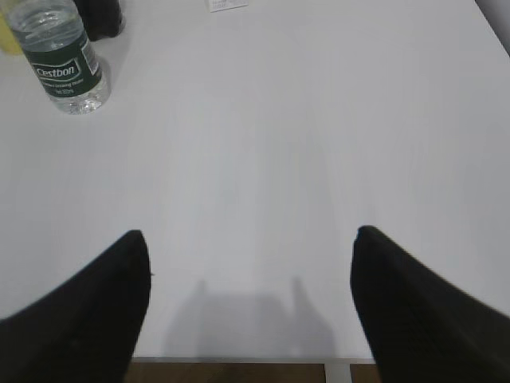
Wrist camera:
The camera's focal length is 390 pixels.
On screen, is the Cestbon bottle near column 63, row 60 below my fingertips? No.
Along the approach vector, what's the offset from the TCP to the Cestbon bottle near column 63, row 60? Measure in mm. The Cestbon bottle near column 63, row 60: 248 millimeters.
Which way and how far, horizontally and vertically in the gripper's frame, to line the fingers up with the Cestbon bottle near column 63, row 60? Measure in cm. Shift 15.5 centimeters left and 2.5 centimeters up.
